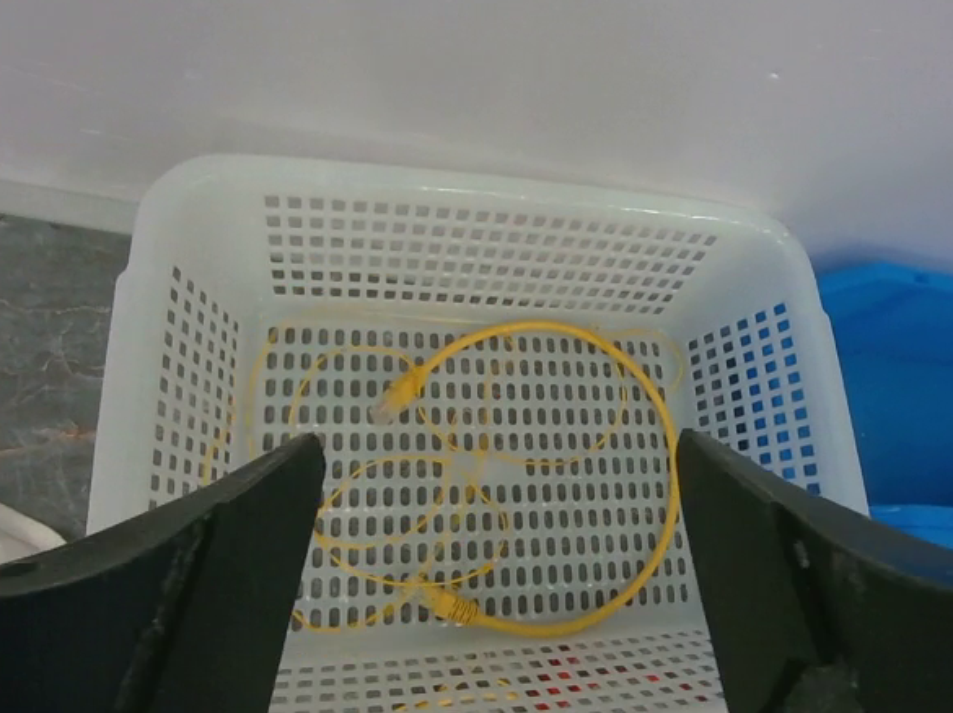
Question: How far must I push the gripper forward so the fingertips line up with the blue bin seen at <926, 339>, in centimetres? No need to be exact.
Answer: The forward distance from the fingertips along the gripper's axis to the blue bin seen at <926, 339> is 22 cm.

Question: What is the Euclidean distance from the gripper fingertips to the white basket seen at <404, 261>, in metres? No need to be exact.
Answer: Distance from the claw tips to the white basket seen at <404, 261> is estimated at 0.23 m.

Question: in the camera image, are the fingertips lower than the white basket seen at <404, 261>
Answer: Yes.

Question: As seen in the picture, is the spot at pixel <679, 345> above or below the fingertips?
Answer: In the picture, the spot at pixel <679, 345> is above the fingertips.

